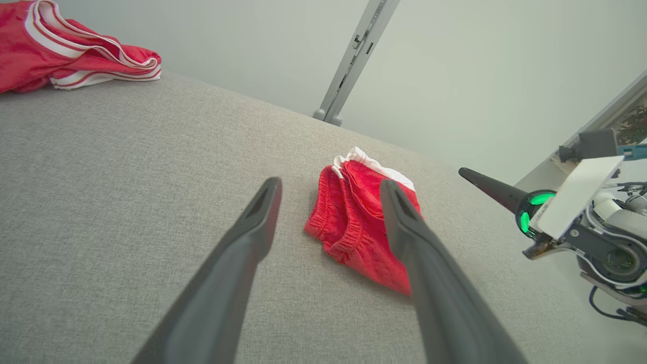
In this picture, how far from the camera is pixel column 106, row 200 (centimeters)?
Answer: Close to 21.7 centimeters.
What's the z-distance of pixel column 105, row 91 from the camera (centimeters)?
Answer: I'd estimate 31.4 centimeters.
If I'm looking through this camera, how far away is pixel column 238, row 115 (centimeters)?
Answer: About 39.9 centimeters from the camera.
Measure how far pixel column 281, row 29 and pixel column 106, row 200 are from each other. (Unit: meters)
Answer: Straight line: 0.648 meters.
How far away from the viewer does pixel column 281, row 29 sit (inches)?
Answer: I'd say 27.3 inches.
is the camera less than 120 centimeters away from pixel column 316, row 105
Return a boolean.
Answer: True
